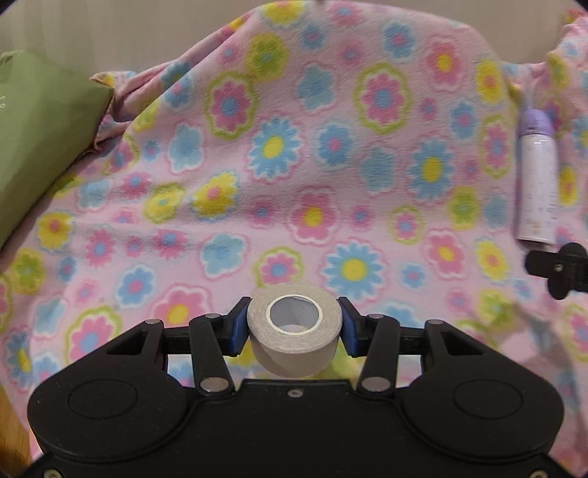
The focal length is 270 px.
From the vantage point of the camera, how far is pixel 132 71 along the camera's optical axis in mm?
310

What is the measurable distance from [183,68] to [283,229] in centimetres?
24.8

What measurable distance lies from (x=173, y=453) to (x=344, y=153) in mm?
297

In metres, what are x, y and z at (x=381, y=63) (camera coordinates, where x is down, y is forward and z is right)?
(-0.199, 0.253, 0.096)

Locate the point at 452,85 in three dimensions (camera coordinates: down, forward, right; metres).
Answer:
(-0.184, 0.249, 0.186)

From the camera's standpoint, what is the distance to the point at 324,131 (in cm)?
28.8

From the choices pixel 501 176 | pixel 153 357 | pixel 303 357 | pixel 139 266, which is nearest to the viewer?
pixel 153 357

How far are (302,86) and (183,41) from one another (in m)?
0.198

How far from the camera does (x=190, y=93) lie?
279mm

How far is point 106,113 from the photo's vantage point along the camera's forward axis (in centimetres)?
30.8

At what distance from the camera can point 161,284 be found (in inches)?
9.76

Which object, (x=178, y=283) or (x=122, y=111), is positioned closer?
(x=178, y=283)

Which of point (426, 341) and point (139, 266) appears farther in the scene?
point (139, 266)

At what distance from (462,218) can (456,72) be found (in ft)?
0.606

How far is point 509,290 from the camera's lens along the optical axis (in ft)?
0.770

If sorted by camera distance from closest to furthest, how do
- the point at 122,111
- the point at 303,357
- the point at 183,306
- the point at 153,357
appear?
the point at 153,357, the point at 303,357, the point at 183,306, the point at 122,111

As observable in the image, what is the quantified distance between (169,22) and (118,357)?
422 millimetres

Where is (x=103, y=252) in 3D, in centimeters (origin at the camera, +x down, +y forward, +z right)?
(1.4, 25.4, -21.9)

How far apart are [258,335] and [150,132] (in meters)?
0.319

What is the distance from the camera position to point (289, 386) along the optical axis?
2.39 inches

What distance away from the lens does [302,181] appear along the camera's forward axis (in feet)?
0.974

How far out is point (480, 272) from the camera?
25.8cm

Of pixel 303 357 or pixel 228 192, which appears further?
pixel 228 192
